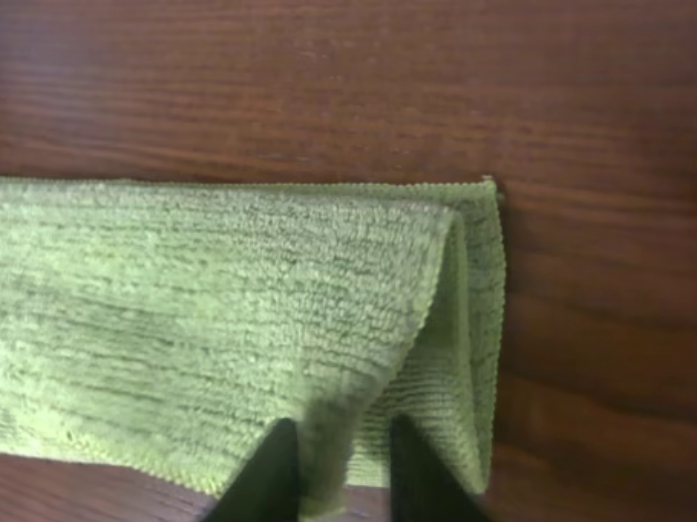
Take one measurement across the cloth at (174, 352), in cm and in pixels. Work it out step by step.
Physical size ≈ 9.8 cm
Endpoints: (172, 481), (178, 185)
Apparent size = √((178 − 172)² + (481 − 185)²) = 296 px
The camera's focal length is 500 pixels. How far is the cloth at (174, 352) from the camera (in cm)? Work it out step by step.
Depth = focal length × physical size / apparent size = 500 × 9.8 / 296 = 16.6 cm
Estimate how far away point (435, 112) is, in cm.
18.0
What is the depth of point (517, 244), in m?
0.16
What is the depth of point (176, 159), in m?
0.20
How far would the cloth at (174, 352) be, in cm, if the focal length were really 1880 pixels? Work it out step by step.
Depth = focal length × physical size / apparent size = 1880 × 9.8 / 296 = 62.2 cm
